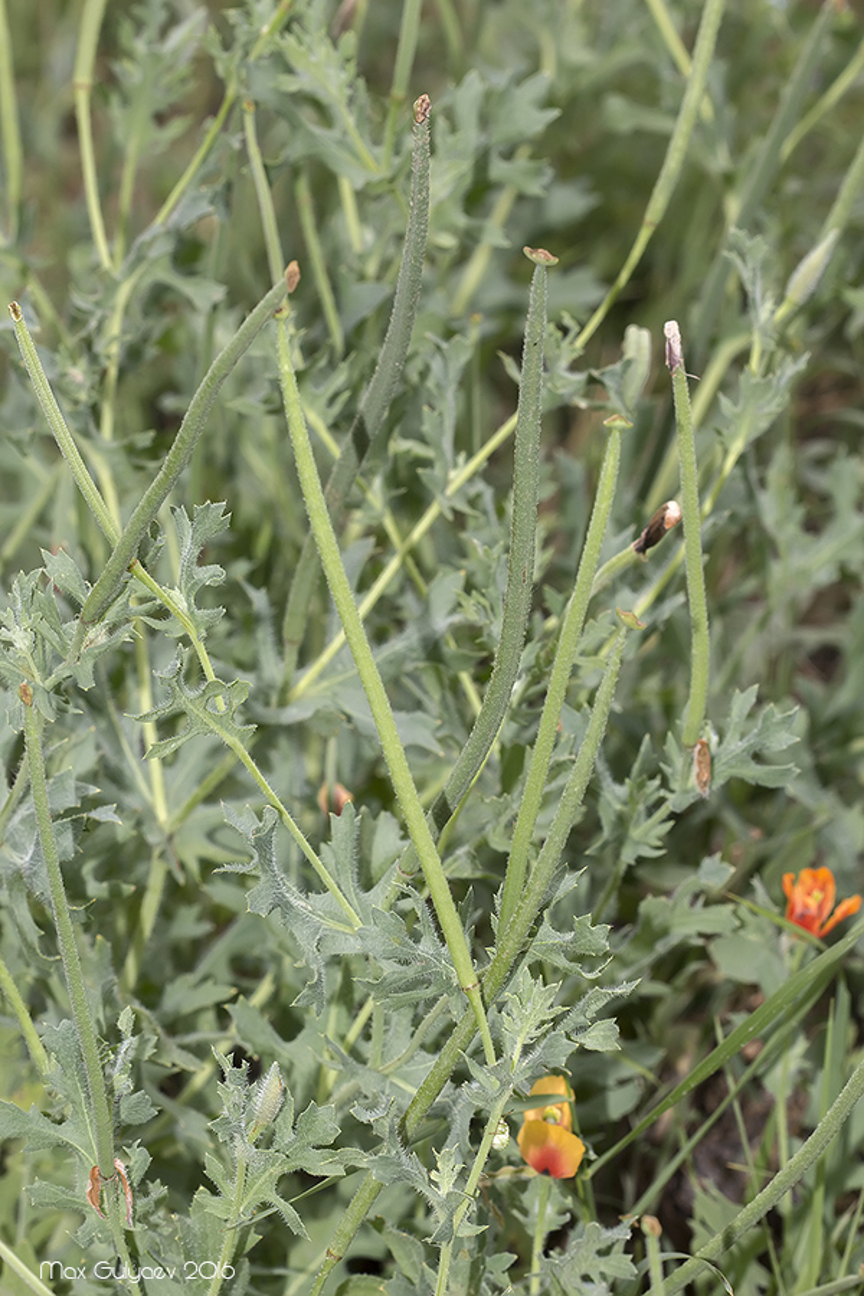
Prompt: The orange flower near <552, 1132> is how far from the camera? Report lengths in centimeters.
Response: Around 54.2 centimeters.

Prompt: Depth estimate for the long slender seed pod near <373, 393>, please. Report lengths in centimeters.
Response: The long slender seed pod near <373, 393> sits about 56.2 centimeters away.

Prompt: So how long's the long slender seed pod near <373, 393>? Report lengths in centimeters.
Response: Probably 17.3 centimeters.

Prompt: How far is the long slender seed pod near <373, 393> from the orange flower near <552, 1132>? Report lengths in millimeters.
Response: It comes to 210 millimeters.

